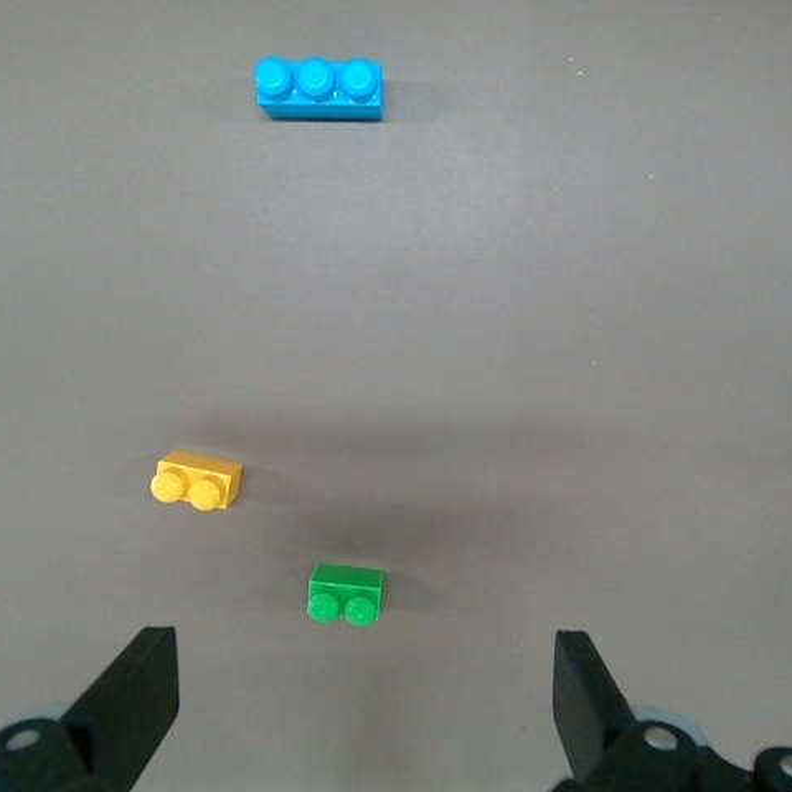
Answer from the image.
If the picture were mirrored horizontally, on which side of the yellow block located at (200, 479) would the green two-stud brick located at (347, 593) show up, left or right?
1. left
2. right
1.
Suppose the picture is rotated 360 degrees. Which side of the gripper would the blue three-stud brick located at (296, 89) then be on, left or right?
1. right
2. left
2.
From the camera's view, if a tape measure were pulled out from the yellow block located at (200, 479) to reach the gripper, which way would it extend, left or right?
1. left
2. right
2.
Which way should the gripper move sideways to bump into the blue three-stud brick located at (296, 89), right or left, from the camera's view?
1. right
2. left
2.
